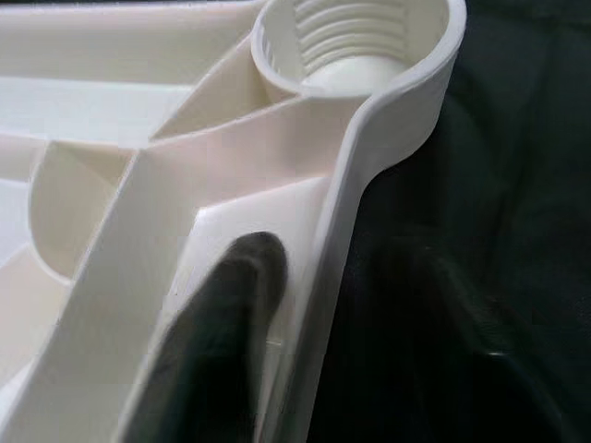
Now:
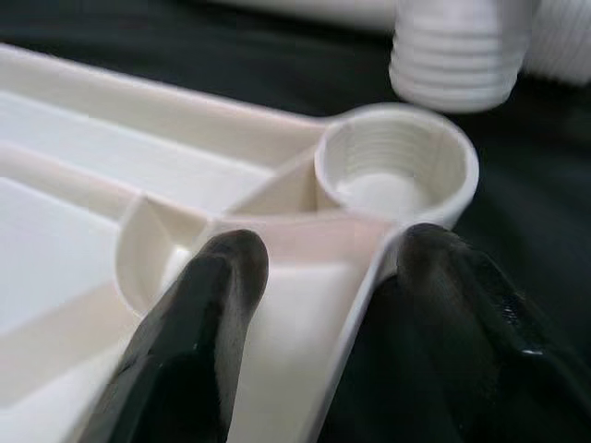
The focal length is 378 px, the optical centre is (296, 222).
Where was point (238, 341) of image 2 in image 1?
on the gripper
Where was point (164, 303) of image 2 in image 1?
on the gripper
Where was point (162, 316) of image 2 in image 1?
on the gripper
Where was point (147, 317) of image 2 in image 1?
on the gripper
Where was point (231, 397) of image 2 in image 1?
on the gripper
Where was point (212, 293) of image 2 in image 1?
on the gripper
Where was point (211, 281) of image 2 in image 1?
on the gripper
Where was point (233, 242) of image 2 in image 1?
on the gripper
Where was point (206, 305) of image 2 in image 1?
on the gripper
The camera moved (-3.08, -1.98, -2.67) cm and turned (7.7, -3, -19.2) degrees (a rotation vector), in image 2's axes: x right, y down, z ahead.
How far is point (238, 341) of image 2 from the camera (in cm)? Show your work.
Match in image 1: it moves with the camera, so can't triangulate
Estimated depth ≈ 7.9 cm
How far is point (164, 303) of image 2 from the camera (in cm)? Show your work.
Match in image 1: it moves with the camera, so can't triangulate
Estimated depth ≈ 6.7 cm
